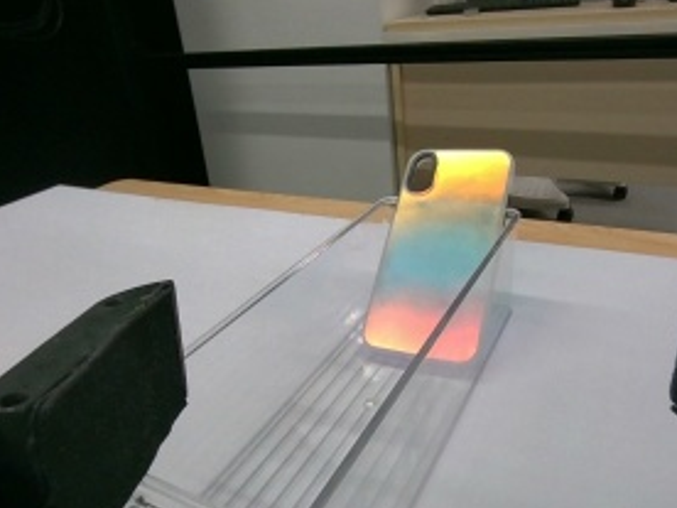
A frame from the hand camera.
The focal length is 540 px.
larger camera distance the point at (484,504) or the point at (602,72) - the point at (602,72)
camera depth of the point at (315,155) - 1.74 meters
tray (x, y) - (351,462)
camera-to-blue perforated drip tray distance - not in this picture
